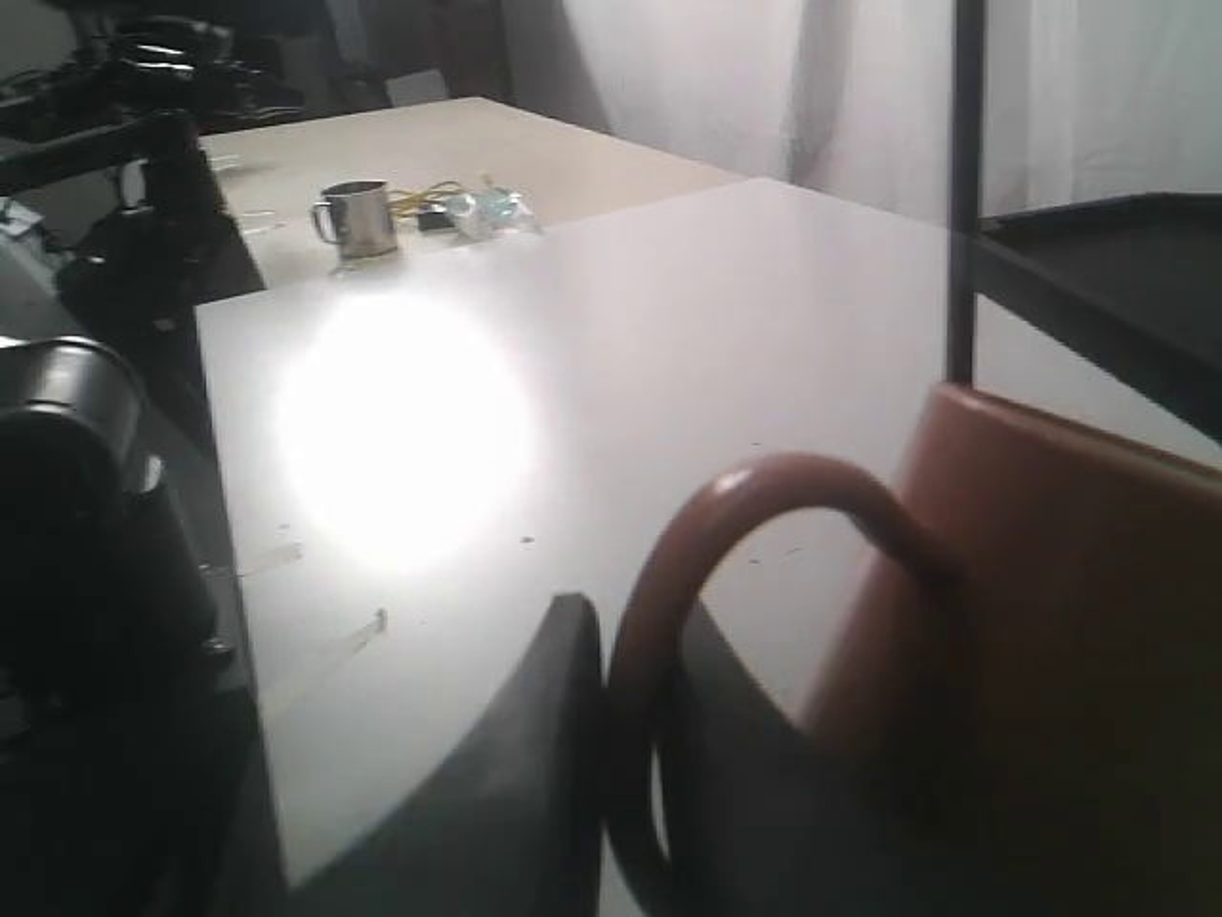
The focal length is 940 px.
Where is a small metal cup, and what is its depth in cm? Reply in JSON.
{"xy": [354, 205], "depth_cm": 121.6}
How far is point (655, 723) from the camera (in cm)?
9.3
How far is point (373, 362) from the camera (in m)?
0.891
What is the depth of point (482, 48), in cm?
342.5
